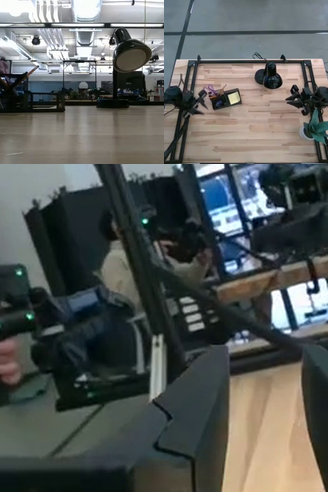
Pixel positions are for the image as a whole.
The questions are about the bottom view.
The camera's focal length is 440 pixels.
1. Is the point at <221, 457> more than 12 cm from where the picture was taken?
no
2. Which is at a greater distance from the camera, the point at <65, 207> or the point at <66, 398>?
The point at <65, 207> is the more distant one.
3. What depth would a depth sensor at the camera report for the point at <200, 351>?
92.7 cm from the camera.
